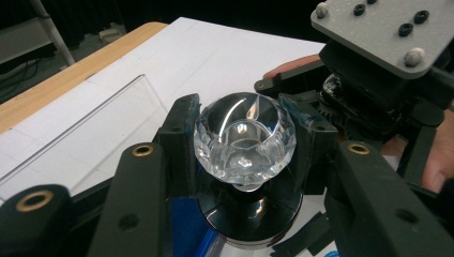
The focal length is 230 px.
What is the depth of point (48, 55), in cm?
165.1
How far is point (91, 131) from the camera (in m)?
0.182
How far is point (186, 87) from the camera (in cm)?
35.7
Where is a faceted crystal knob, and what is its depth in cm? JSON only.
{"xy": [244, 140], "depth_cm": 9.3}
